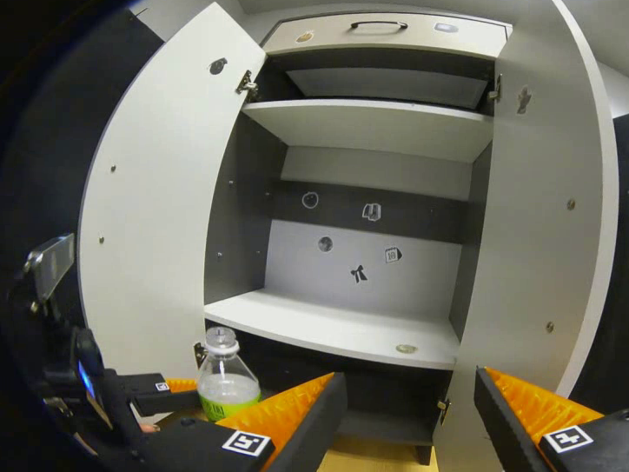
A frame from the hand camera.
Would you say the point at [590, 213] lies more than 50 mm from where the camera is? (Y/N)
Y
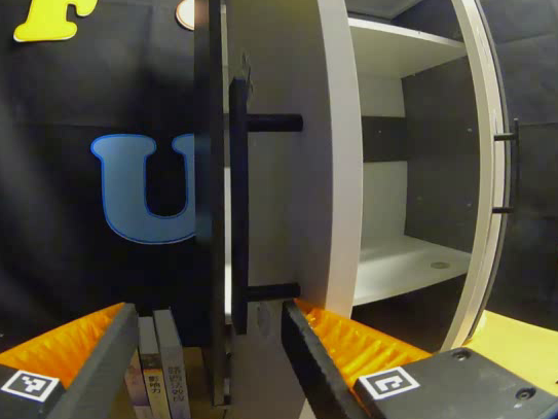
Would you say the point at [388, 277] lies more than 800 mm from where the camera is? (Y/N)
N
